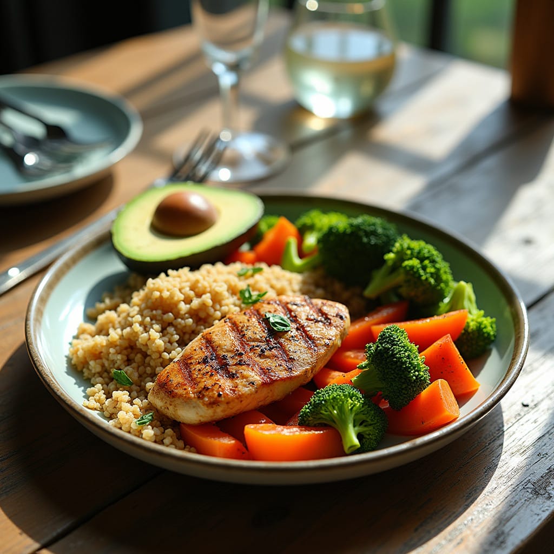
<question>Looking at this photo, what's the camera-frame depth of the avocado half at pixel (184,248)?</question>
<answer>65.4 cm</answer>
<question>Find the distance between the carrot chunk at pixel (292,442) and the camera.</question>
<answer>52.0 cm</answer>
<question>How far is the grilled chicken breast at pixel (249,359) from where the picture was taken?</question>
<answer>55.5 cm</answer>
